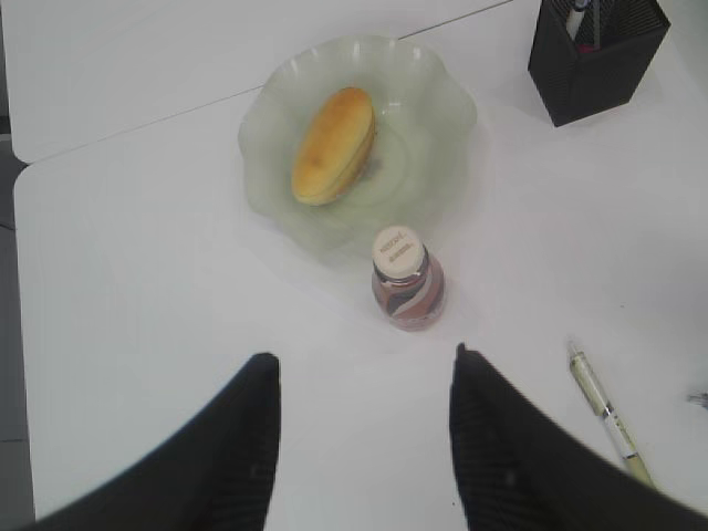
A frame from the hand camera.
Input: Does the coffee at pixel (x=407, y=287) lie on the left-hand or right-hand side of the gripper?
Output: right
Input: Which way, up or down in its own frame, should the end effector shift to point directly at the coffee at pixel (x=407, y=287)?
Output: down
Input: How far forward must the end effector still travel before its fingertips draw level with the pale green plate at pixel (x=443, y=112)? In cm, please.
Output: 41.5
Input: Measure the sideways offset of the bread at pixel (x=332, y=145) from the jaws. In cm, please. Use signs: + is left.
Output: 2.4
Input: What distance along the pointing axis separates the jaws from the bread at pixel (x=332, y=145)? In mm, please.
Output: 380
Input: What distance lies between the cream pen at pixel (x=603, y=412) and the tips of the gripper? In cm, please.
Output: 38.3
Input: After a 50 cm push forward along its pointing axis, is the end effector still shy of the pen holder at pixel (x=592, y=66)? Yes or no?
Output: No
